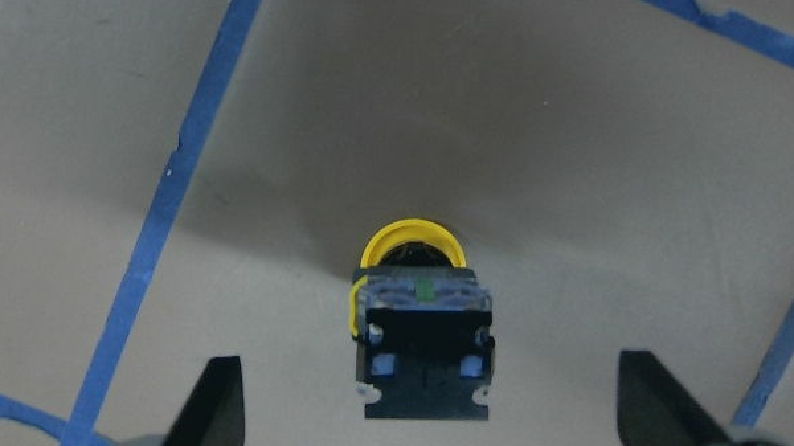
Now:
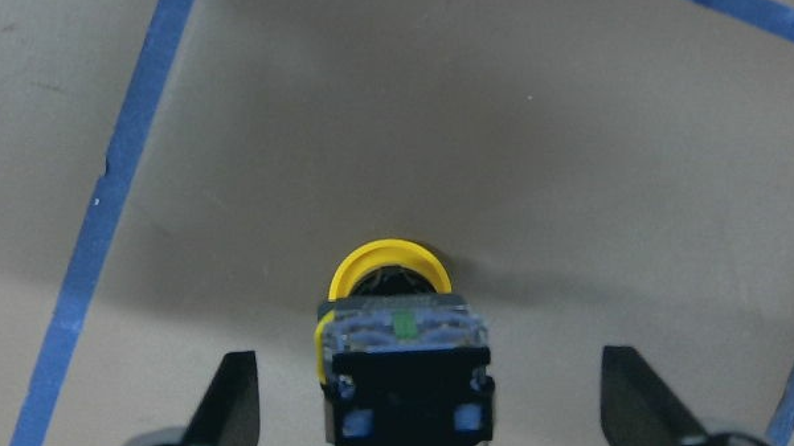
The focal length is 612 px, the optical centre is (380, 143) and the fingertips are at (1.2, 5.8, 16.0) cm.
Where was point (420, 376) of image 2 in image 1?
[434, 332]
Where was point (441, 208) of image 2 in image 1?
[460, 194]
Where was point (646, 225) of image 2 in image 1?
[641, 220]
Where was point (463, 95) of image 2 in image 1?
[487, 98]
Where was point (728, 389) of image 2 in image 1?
[707, 367]
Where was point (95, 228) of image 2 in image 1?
[167, 194]
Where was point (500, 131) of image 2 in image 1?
[517, 131]
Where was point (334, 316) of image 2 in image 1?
[366, 280]
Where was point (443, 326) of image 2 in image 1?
[456, 293]
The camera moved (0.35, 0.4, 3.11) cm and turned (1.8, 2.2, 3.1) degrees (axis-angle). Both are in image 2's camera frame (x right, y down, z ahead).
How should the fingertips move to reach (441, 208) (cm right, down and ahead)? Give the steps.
Match in image 1: (460, 194)
Lens distortion: small
Corrected for the turn = (460, 194) rotated by (-1.8, -2.2, -3.1) degrees = (440, 209)
Parallax in x = 440 − 441 = -1 px, too small to triangulate
Estimated depth ≈ 20.2 cm
Right of the camera = (x − centre x) × depth ÷ focal length = (441 − 380) × 20.2 ÷ 612 = 2.0 cm
Down from the camera = (y − centre y) × depth ÷ focal length = (208 − 143) × 20.2 ÷ 612 = 2.1 cm
From the fingertips = (right, down, depth) − fingertips = (2.0, 2.1, 20.2) − (1.2, 5.8, 16.0) = (0.8, -3.7, 4.2) cm
Between the fingers? no
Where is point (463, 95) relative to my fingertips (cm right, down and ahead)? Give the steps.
Match in image 1: (487, 98)
Lens distortion: small
Corrected for the turn = (487, 98) rotated by (-1.8, -2.2, -3.1) degrees = (461, 112)
Parallax in y = 112 − 95 = 17 px
Pixels from centre = 112 − 143 = -31 px
Depth = (focal length × move down − pixels from centre × move ahead) ÷ parallax = (612 × 0.4 − (-31) × 3.11) ÷ 17 = (244.8 − (-96.41)) ÷ 17 = 341.21 ÷ 17 = 20.1 cm
Right of the camera = (x − centre x) × depth ÷ focal length = (463 − 380) × 20.1 ÷ 612 = 2.7 cm
Down from the camera = (y − centre y) × depth ÷ focal length = (95 − 143) × 20.1 ÷ 612 = -1.6 cm
From the fingertips = (right, down, depth) − fingertips = (2.7, -1.6, 20.1) − (1.2, 5.8, 16.0) = (1.5, -7.4, 4.1) cm
Between the fingers? no
